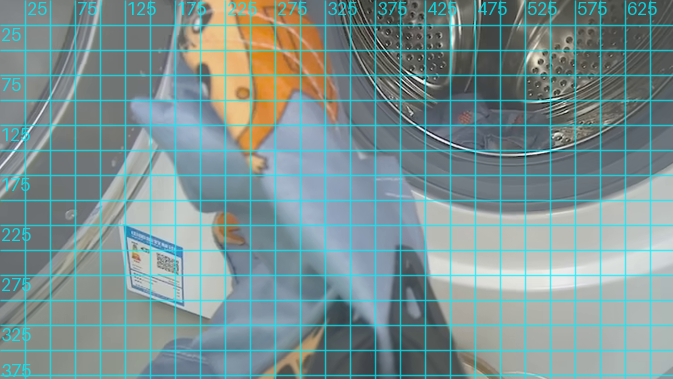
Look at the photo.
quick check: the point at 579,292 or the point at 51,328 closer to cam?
The point at 579,292
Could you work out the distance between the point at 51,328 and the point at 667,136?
65.0 centimetres
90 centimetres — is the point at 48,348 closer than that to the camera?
Yes
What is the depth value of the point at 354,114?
36.8 centimetres
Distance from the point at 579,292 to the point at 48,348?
56.3 centimetres
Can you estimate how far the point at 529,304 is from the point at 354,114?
24.2 centimetres
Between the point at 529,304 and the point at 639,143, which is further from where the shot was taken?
The point at 529,304
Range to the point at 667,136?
30.3 centimetres
